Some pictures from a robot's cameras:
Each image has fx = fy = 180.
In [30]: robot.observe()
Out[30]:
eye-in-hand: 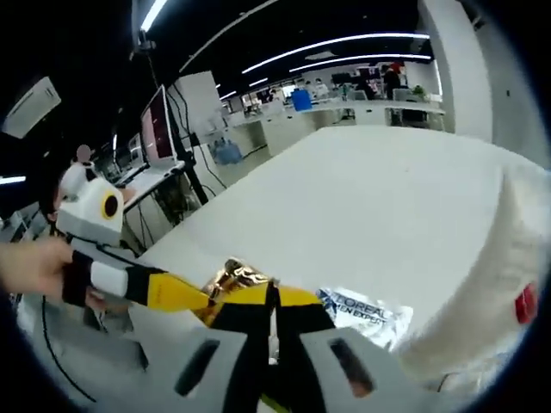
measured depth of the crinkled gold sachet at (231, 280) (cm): 13
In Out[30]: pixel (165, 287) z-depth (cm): 10
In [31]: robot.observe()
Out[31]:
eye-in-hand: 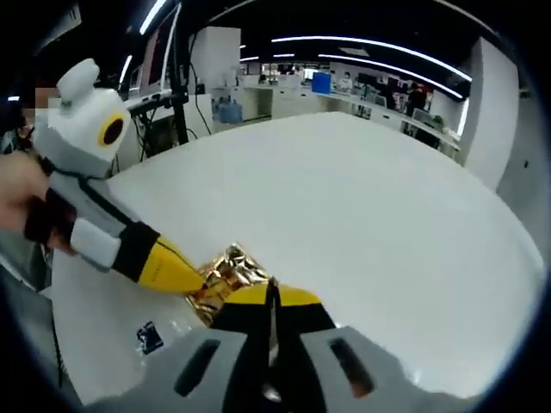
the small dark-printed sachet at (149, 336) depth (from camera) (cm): 8
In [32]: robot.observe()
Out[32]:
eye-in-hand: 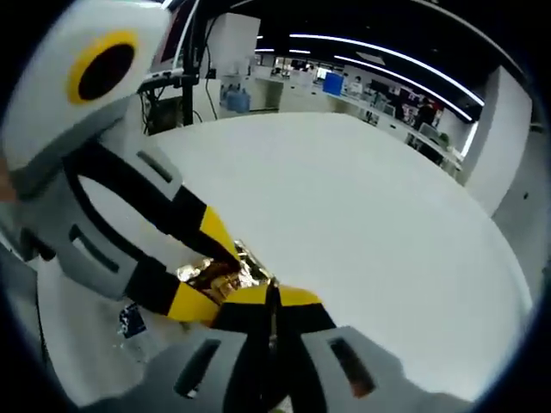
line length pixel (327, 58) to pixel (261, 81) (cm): 283
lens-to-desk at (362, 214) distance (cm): 20
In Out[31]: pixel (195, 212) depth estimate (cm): 19
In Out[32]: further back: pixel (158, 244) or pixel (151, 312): pixel (158, 244)
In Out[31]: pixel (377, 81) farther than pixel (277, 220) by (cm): 299
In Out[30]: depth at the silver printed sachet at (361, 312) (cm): 15
